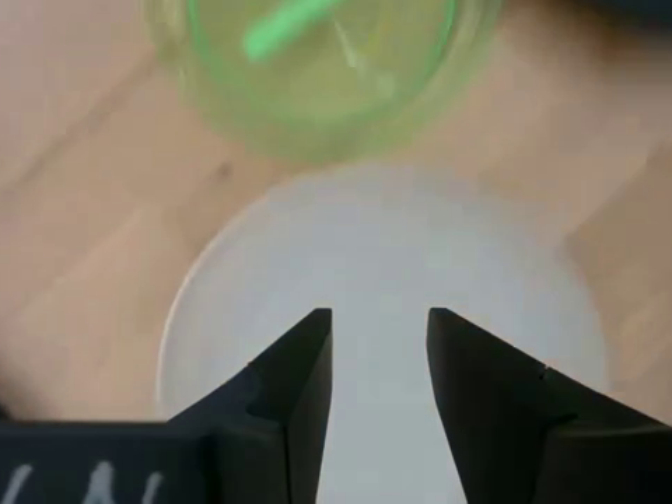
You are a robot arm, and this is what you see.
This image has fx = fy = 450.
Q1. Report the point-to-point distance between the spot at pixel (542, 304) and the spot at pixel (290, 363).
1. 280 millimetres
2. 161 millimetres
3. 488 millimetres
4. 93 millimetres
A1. 2

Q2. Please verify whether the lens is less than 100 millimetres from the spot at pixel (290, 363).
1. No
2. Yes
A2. 2

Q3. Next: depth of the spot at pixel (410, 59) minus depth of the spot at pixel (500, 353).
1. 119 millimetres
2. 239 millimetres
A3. 1

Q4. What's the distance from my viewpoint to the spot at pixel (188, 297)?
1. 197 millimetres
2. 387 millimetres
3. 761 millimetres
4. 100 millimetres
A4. 1

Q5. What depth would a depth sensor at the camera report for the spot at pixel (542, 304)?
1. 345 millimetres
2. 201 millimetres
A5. 2

